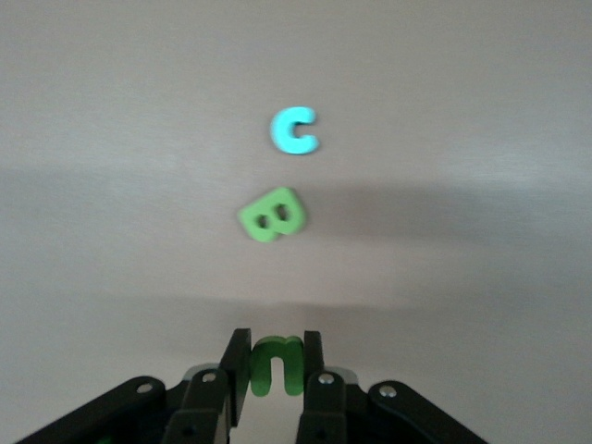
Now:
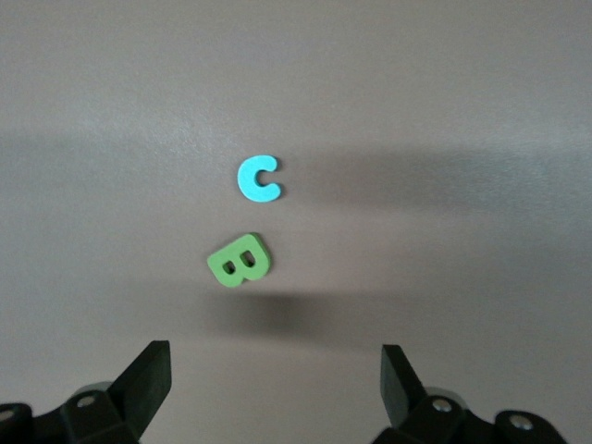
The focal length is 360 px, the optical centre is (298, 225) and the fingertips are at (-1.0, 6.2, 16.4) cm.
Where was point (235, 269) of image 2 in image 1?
[267, 223]
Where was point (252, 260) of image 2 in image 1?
[285, 214]
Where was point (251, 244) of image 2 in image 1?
[284, 197]
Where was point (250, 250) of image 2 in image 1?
[283, 203]
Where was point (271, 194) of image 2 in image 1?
[307, 145]
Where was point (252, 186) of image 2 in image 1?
[287, 137]
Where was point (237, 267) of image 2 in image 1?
[269, 221]
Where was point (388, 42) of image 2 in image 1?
out of view
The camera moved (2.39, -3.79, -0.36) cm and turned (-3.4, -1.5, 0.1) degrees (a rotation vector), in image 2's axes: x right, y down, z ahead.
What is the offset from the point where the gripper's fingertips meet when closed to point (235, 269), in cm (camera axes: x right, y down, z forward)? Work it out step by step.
In image 1: (267, 223)
Lens distortion: small
Without the rotation = (267, 223) rotated by (3.4, 1.5, -0.1) degrees = (276, 202)
Parallax in y = 202 − 269 = -67 px
Pixels from centre = 202 − 225 = -23 px
Depth = (focal length × move down − pixels from centre × move ahead) ÷ parallax = (360 × (-3.79) − (-23) × (-0.36)) ÷ (-67) = (-1364.4 − 8.28) ÷ (-67) = -1372.68 ÷ (-67) = 20.5 cm
Right of the camera = (x − centre x) × depth ÷ focal length = (235 − 298) × 20.5 ÷ 360 = -3.6 cm
Down from the camera = (y − centre y) × depth ÷ focal length = (269 − 225) × 20.5 ÷ 360 = 2.5 cm
From the fingertips = (right, down, depth) − fingertips = (-3.6, 2.5, 20.5) − (-1.0, 6.2, 16.4) = (-2.6, -3.7, 4.1) cm
Would closing now pinch that exact spot? no
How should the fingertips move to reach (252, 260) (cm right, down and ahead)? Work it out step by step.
In image 1: (285, 214)
Lens distortion: small
Without the rotation = (285, 214) rotated by (3.4, 1.5, -0.1) degrees = (294, 193)
Parallax in y = 193 − 260 = -67 px
Pixels from centre = 193 − 225 = -32 px
Depth = (focal length × move down − pixels from centre × move ahead) ÷ parallax = (360 × (-3.79) − (-32) × (-0.36)) ÷ (-67) = (-1364.4 − 11.52) ÷ (-67) = -1375.92 ÷ (-67) = 20.5 cm
Right of the camera = (x − centre x) × depth ÷ focal length = (252 − 298) × 20.5 ÷ 360 = -2.6 cm
Down from the camera = (y − centre y) × depth ÷ focal length = (260 − 225) × 20.5 ÷ 360 = 2.0 cm
From the fingertips = (right, down, depth) − fingertips = (-2.6, 2.0, 20.5) − (-1.0, 6.2, 16.4) = (-1.6, -4.2, 4.1) cm
Would closing now pinch that exact spot? no
